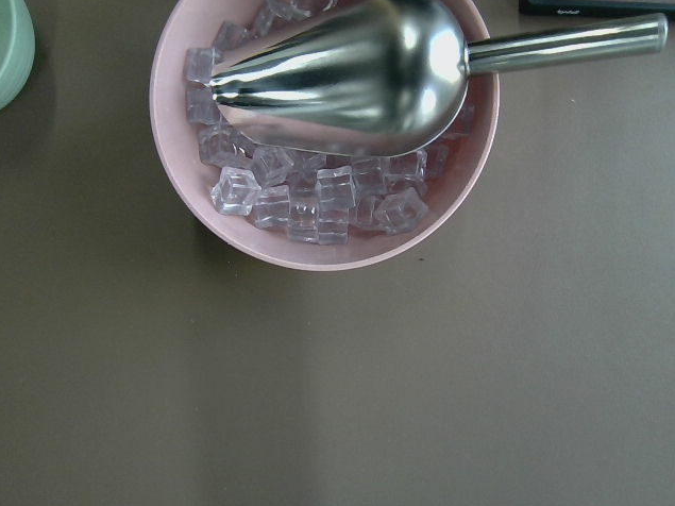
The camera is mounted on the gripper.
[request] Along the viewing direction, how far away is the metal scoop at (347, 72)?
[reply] 26.8 cm
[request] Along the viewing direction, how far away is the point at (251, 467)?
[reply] 37.8 cm
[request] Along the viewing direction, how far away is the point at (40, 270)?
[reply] 38.3 cm
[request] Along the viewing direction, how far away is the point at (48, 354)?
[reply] 38.4 cm
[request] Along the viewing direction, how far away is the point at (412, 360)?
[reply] 37.2 cm
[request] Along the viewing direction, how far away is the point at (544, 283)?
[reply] 36.7 cm
